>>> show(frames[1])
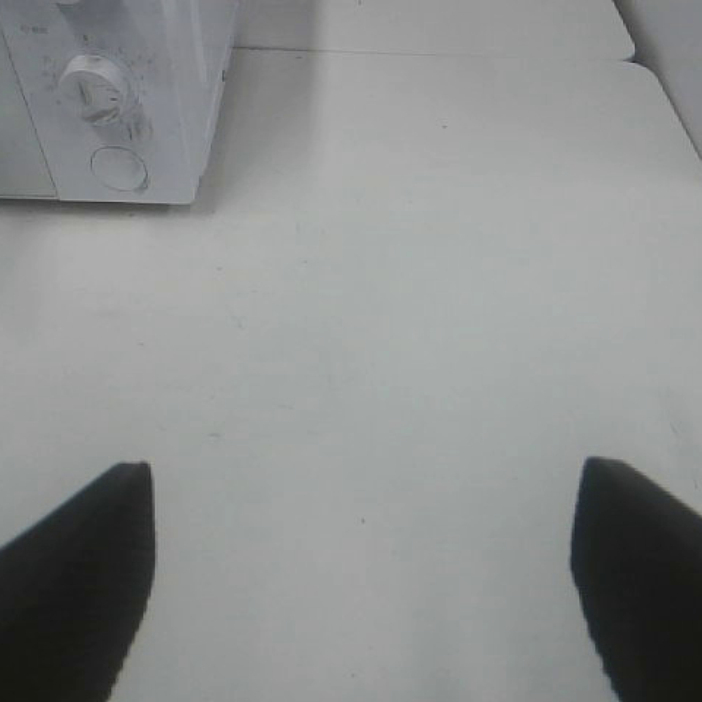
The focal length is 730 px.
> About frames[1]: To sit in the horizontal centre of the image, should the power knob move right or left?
right
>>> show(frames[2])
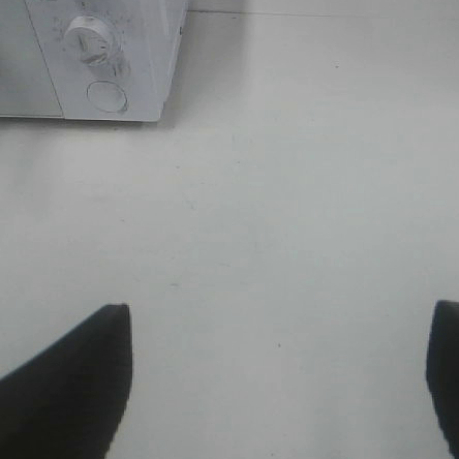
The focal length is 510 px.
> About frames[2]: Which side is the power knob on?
left
